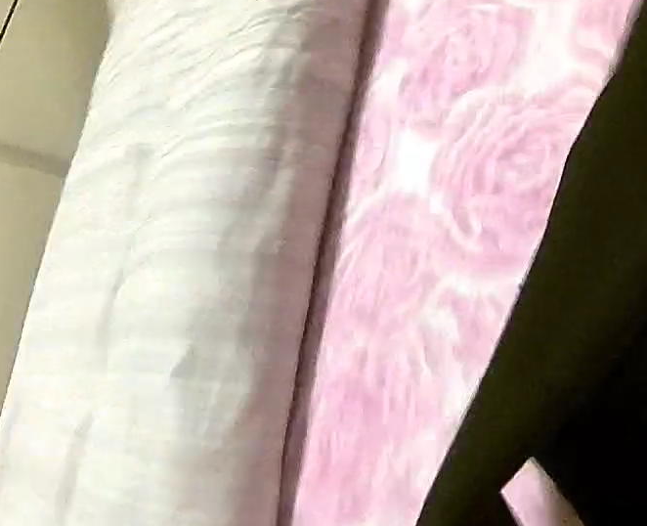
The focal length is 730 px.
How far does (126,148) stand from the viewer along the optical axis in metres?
0.79

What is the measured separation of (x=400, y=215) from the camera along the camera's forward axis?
548mm

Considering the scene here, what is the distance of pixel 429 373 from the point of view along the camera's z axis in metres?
0.47

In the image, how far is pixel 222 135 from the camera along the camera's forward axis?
1.989 ft

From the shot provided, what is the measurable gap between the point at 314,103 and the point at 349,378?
23.1cm

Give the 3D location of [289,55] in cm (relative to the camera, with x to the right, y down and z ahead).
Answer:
(-3.1, -17.8, 60.4)

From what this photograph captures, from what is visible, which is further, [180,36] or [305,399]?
[180,36]

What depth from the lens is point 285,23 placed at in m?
0.61

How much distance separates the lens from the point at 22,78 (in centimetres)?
207.0

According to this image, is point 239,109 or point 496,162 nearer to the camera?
point 496,162

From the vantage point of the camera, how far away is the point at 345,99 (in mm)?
618

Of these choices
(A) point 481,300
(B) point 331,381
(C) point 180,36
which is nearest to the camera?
(A) point 481,300

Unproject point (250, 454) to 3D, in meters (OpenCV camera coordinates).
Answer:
(-0.058, 0.146, 0.549)

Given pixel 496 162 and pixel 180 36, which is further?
pixel 180 36

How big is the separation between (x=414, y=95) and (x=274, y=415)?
280mm

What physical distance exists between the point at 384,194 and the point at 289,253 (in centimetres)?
8.8

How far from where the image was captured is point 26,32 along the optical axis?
2073 mm

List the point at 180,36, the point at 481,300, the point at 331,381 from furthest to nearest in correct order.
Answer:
1. the point at 180,36
2. the point at 331,381
3. the point at 481,300

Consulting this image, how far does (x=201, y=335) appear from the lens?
0.56 m

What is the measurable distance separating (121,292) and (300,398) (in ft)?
0.66

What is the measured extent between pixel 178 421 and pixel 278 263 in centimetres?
14.6

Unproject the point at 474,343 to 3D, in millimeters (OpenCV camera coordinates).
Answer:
(95, 50, 448)

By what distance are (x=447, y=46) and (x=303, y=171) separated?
15.4 cm
